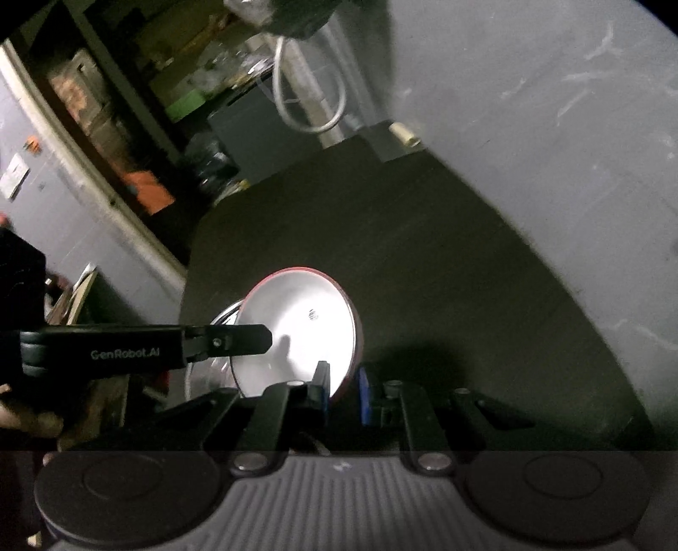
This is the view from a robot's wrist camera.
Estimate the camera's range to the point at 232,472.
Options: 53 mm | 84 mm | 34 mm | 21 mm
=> 53 mm
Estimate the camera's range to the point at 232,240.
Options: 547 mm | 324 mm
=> 547 mm
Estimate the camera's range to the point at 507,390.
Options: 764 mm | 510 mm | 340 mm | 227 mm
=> 227 mm
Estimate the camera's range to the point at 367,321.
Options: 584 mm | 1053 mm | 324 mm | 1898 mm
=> 324 mm
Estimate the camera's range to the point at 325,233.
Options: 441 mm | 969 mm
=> 441 mm
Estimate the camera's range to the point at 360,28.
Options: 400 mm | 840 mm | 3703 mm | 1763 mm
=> 400 mm
